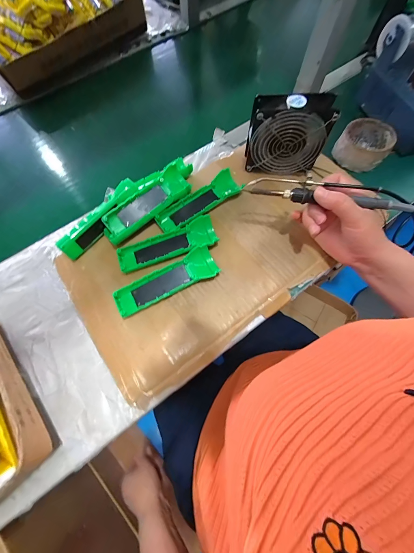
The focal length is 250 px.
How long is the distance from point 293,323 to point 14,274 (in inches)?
22.33

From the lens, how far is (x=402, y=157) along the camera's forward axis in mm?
492

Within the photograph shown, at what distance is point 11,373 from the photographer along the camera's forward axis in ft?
0.981

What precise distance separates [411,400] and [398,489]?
0.062 m

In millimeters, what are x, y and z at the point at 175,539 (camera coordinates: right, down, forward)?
(-48, 360, 358)

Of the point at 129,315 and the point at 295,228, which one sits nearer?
the point at 129,315

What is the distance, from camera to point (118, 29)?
61.0 centimetres

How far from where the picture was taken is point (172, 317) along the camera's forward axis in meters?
0.369

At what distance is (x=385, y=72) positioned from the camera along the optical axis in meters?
0.485

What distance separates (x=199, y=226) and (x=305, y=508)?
341mm

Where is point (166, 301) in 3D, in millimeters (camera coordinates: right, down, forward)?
(-65, 36, 375)

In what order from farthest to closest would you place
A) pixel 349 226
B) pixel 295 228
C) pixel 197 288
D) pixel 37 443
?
pixel 295 228 > pixel 197 288 > pixel 349 226 > pixel 37 443

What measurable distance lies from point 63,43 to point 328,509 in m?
0.920

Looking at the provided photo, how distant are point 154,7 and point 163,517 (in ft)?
3.997

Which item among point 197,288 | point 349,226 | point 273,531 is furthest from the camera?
point 197,288

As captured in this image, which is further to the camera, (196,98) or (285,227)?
(196,98)

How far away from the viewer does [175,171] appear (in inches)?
16.83

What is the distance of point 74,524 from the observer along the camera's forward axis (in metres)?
0.476

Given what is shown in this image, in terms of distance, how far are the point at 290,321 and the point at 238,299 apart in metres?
0.257

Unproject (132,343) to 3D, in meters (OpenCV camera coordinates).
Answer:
(-0.112, 0.095, 0.356)

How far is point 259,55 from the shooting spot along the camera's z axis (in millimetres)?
1024

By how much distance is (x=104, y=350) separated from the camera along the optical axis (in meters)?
0.353

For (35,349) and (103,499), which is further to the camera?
(103,499)
